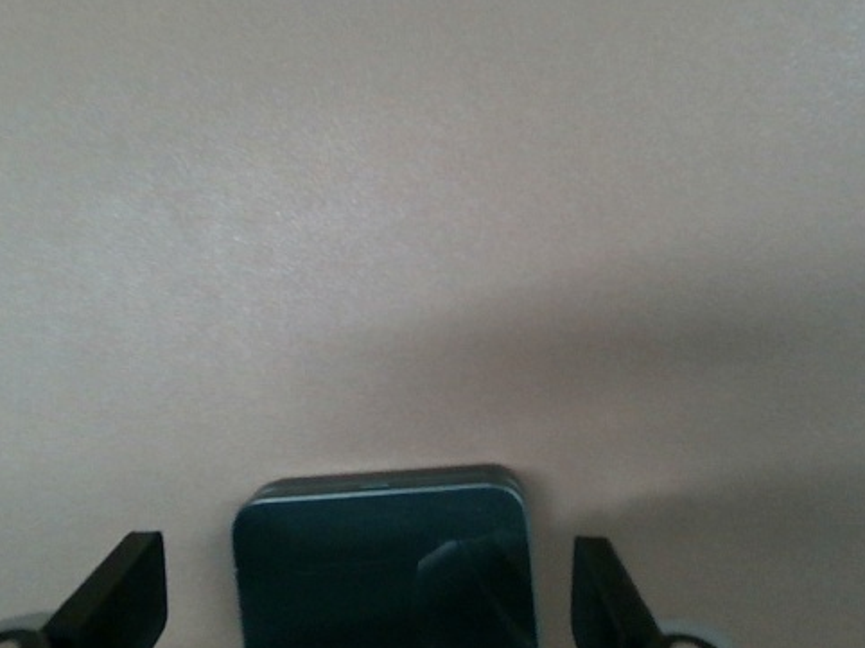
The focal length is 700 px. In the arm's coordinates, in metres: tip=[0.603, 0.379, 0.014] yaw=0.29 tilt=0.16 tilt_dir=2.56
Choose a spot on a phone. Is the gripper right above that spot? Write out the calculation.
Phone: at (386, 604)
Where the gripper would land: (378, 545)
Error right in the picture ≈ 0.001 m
Error up in the picture ≈ -0.015 m
Picture right, in the arm's axes = (cos(yaw), sin(yaw)) = (cos(0.29), sin(0.29)) = (0.958, 0.286)
Picture up, in the arm's axes = (-sin(yaw), cos(yaw)) = (-0.286, 0.958)
Move = error right × picture right + error up × picture up = 0.001 × (0.958, 0.286) + (-0.015) × (-0.286, 0.958) = (0.005, -0.014) m
Goal = tip + move = (0.603, 0.379) + (0.005, -0.014) = (0.608, 0.365) m
Length of the move = √(0.005² + (-0.014)²) = 0.015 m
Lined up (within 0.02 m)? 0.015 < 0.02, so yes
